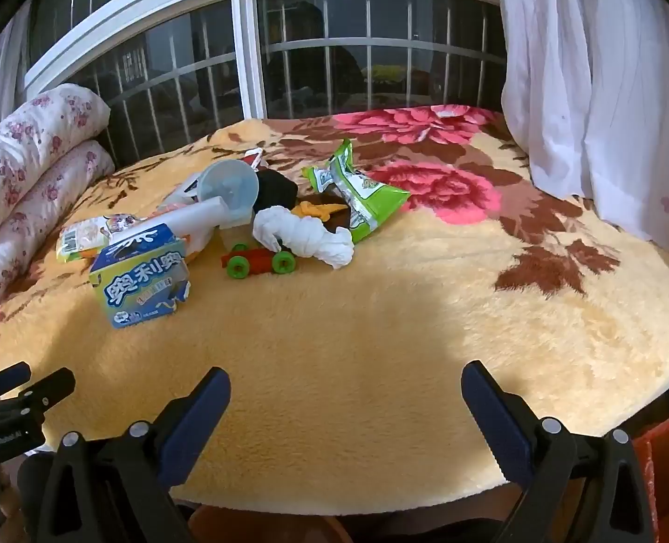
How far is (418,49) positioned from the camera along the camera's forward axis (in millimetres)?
578

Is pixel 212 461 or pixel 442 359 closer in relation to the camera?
pixel 212 461

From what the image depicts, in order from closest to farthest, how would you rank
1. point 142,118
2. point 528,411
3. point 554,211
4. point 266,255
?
point 528,411 → point 266,255 → point 554,211 → point 142,118

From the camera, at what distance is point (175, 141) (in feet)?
2.427

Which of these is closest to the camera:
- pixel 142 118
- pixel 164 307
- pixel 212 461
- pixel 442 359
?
pixel 212 461

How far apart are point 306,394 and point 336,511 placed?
6.8 centimetres

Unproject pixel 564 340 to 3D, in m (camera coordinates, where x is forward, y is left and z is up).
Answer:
(0.145, -0.157, -0.045)

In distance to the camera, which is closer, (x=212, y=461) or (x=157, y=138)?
(x=212, y=461)

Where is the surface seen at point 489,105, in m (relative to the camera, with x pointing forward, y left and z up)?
(0.668, -0.460, 0.513)

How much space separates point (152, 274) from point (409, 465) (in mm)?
208

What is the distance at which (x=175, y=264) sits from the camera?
0.630 feet

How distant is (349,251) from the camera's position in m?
0.234

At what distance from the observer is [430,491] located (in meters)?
0.106

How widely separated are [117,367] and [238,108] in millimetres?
770

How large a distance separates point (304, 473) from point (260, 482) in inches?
0.97

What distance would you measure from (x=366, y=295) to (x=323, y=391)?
0.278 feet

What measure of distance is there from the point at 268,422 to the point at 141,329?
133 mm

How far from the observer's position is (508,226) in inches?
11.78

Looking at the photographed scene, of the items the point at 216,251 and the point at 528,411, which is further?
the point at 216,251

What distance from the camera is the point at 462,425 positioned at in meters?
0.124

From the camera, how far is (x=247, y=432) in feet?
0.427

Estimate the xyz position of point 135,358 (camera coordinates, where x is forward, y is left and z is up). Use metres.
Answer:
(0.165, 0.146, -0.061)

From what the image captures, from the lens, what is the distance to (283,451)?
12.3 cm
